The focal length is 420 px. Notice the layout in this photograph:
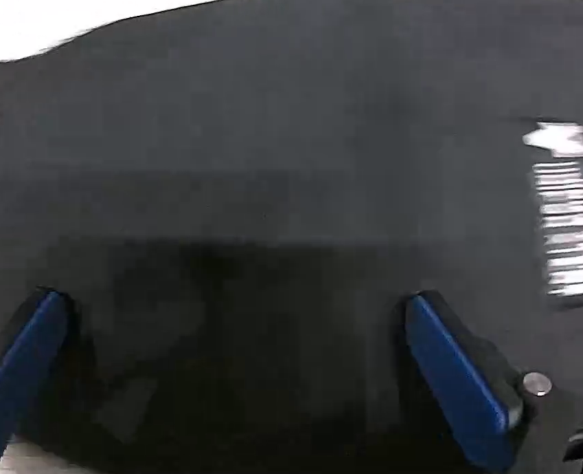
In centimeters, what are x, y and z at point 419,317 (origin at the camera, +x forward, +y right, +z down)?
(11.5, 3.7, 2.4)

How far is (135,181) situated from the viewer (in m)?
0.156

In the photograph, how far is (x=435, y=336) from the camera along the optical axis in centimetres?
10.3

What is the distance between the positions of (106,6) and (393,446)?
0.998 feet

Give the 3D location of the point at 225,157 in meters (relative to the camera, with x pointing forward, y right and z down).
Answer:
(0.155, -0.025, -0.030)

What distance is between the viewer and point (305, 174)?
0.488ft

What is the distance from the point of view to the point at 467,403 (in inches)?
3.24

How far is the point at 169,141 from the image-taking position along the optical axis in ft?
0.527

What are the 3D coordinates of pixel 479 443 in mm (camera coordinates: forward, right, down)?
(74, 40, 44)

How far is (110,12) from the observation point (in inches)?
9.35

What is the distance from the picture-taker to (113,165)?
160 millimetres

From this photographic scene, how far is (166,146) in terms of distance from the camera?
160 mm

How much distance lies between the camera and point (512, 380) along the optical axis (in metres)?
0.078
